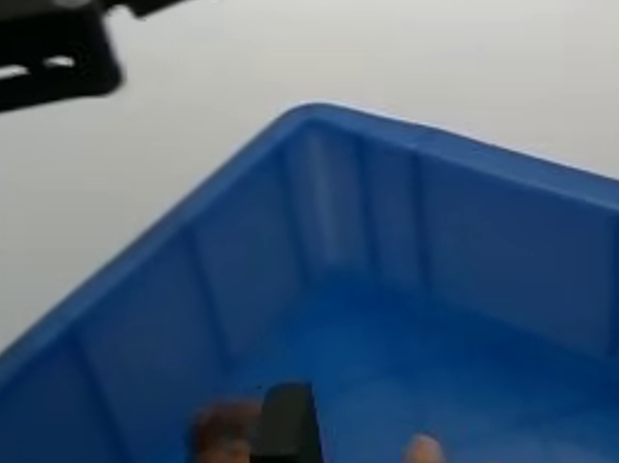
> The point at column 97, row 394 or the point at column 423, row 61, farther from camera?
The point at column 423, row 61
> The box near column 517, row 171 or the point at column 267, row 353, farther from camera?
The point at column 267, row 353
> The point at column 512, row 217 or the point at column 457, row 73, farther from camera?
The point at column 457, row 73
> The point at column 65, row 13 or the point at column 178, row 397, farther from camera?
The point at column 178, row 397
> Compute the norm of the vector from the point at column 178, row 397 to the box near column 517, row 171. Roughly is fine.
Approximately 13 cm
